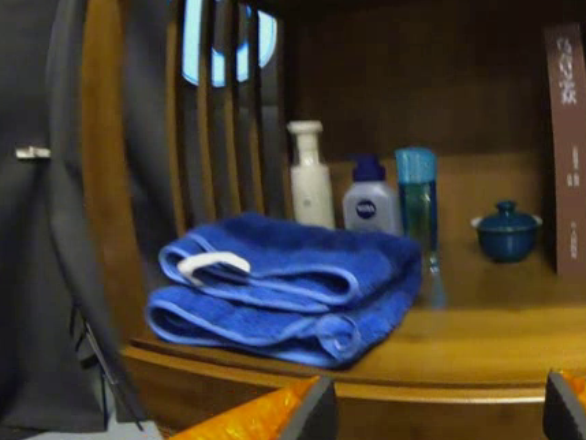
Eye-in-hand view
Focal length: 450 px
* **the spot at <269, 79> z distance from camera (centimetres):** 57.7
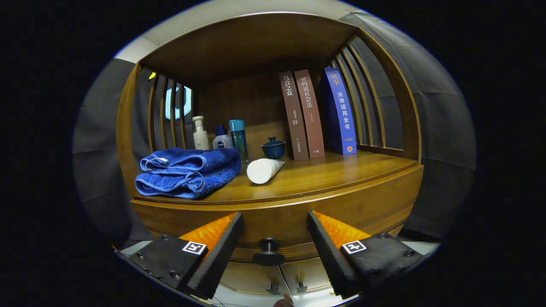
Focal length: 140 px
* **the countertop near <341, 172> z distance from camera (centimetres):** 19.1
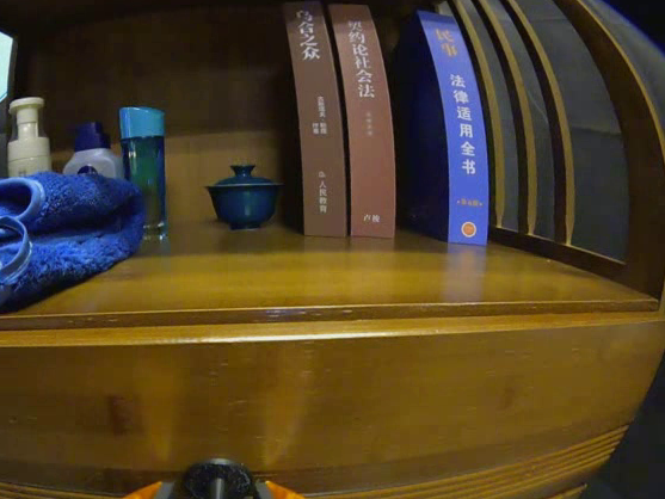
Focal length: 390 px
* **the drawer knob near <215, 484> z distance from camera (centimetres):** 10.4
